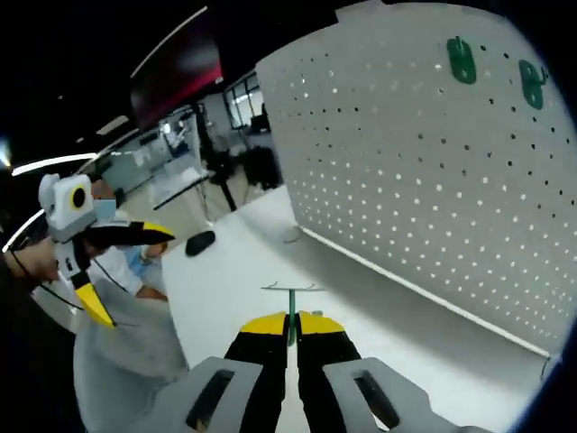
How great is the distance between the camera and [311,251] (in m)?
0.387

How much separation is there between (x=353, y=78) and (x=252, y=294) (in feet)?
1.202

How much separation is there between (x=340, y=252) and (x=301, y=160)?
189 millimetres

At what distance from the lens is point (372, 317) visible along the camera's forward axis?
0.240 m

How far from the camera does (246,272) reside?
0.376m

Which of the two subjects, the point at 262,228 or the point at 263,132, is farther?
the point at 263,132

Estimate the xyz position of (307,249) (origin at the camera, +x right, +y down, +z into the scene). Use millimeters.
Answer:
(33, 54, 394)

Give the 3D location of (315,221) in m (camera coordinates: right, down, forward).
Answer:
(0.049, -0.004, 0.387)

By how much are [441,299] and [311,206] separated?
0.293 metres

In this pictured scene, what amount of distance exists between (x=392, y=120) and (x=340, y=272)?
0.846 ft

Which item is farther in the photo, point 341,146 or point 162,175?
point 162,175

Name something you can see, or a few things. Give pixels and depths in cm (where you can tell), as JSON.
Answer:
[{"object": "green hook", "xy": [290, 298]}, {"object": "pegboard", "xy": [424, 180], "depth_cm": 16.9}, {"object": "mounted hooks", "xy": [462, 59]}]

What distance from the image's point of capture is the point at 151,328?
0.242 meters

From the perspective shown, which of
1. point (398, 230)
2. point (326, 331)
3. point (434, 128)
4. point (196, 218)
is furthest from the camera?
point (196, 218)

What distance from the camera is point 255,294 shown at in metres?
0.327

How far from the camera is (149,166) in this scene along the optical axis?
12.653 feet

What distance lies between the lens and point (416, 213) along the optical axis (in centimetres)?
19.8

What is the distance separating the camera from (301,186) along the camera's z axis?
0.361m
